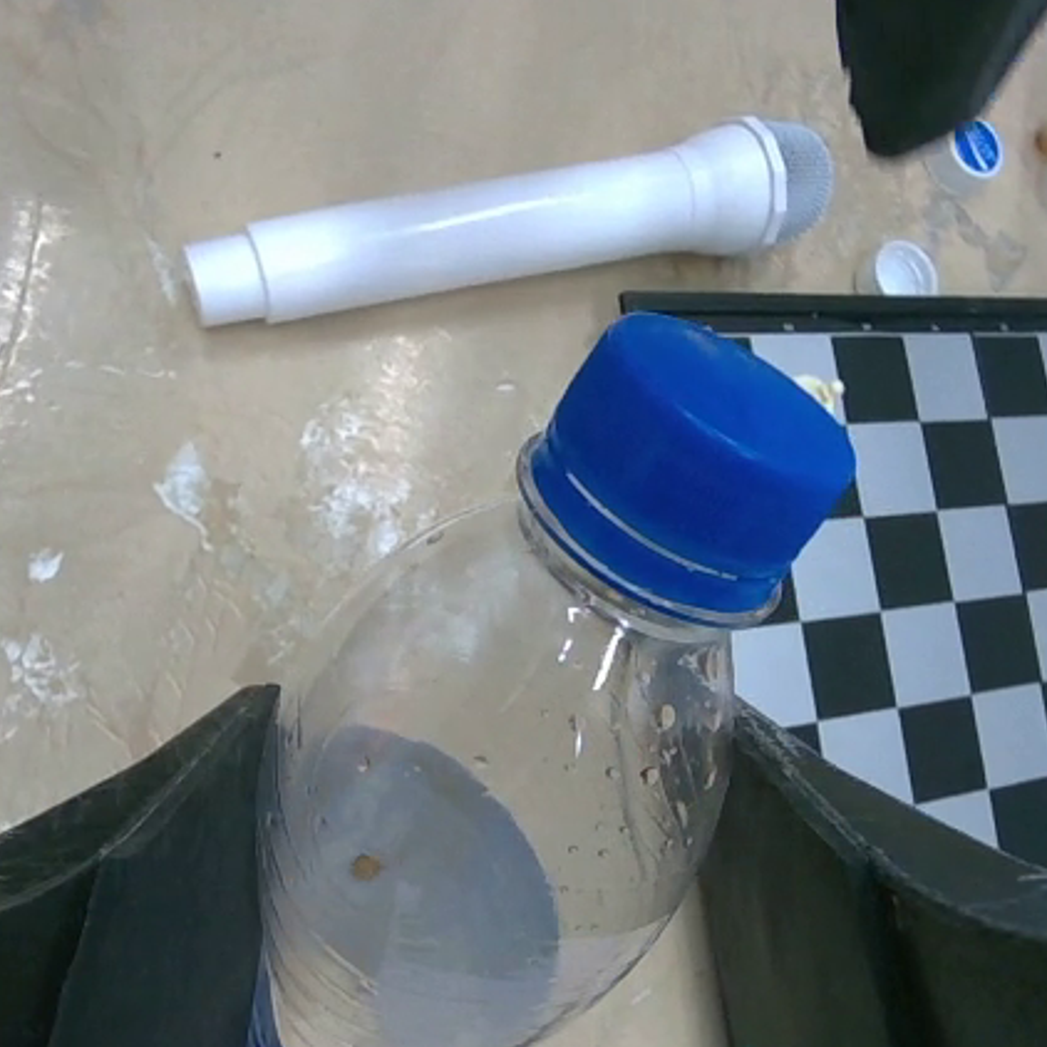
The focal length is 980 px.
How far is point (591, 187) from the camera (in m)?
0.327
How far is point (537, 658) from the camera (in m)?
0.103
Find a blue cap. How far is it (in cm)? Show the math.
Location: (686, 467)
Endpoints: (567, 392), (800, 548)
Apparent size = √((800 - 567)² + (548 - 392)²) = 280 px
Physical size ≈ 2.8 cm
Distance from the camera = focal length × physical size / apparent size = 980 × 2.8 / 280 = 9.8 cm
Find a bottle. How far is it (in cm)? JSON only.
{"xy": [497, 765], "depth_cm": 10.6}
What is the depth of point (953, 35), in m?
0.107
